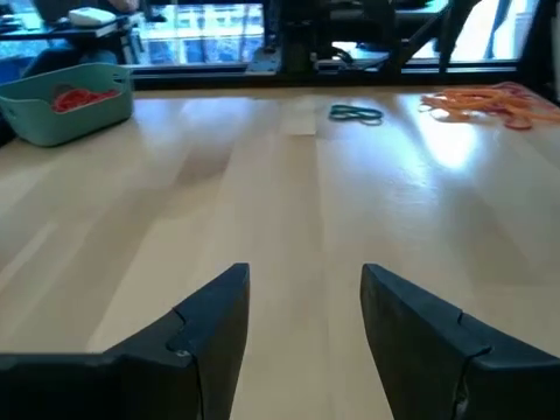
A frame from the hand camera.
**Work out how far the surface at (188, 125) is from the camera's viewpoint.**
That's 477mm.

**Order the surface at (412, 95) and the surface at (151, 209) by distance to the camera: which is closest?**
The nearer one is the surface at (151, 209).

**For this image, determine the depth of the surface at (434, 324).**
The camera is 69mm from the surface at (434, 324).

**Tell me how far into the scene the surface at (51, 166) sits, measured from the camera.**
Its depth is about 396mm.

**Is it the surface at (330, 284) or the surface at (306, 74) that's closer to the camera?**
That would be the surface at (330, 284).

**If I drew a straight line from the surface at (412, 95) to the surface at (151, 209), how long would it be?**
They're about 405mm apart.

